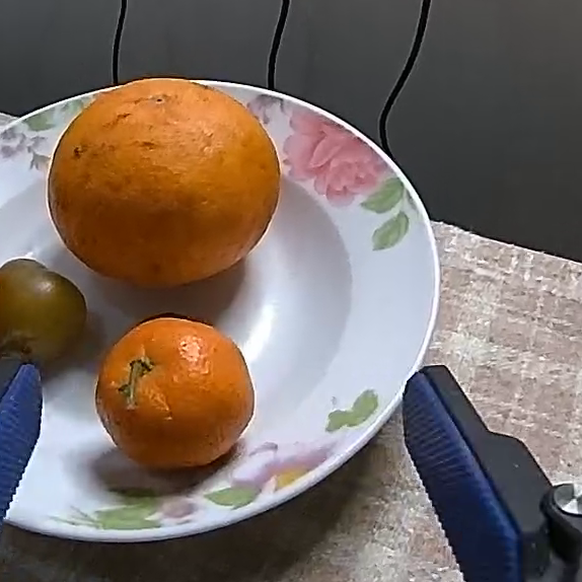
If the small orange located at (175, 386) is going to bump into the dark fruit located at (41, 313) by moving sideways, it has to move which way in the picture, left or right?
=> Left
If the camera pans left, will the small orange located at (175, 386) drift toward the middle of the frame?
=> Yes
